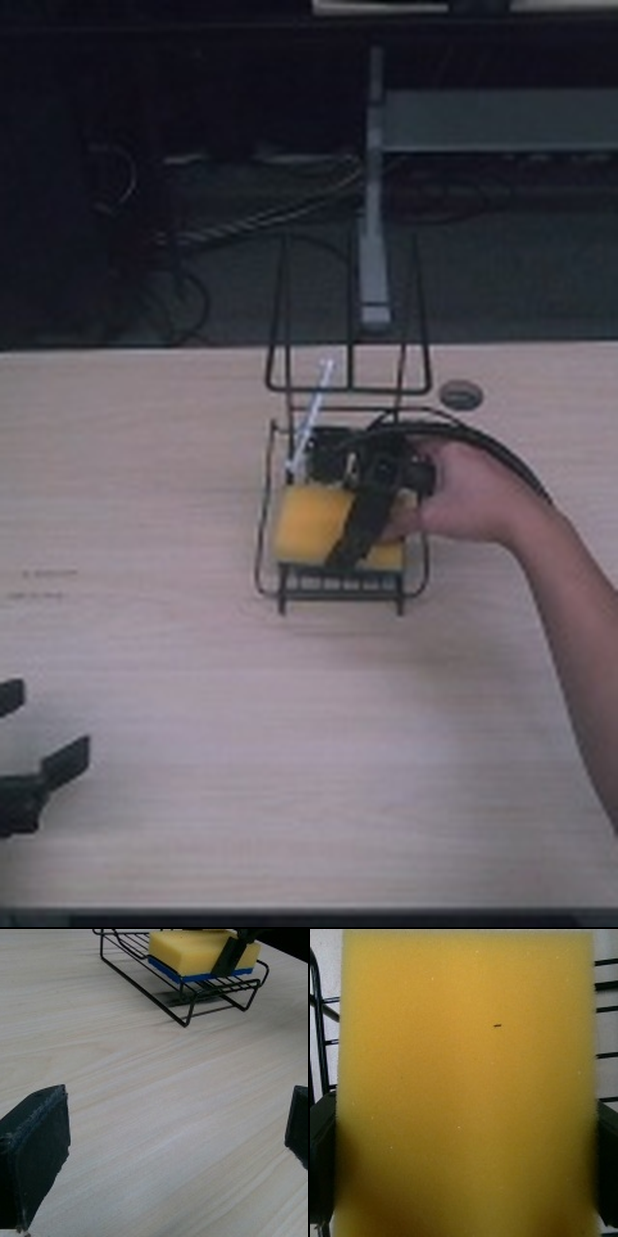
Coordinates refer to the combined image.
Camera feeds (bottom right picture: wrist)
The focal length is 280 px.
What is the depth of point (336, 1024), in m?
0.150
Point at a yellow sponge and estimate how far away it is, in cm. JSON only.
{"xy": [467, 1083], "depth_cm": 6.2}
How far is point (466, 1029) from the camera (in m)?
0.062
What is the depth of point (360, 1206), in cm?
6.5
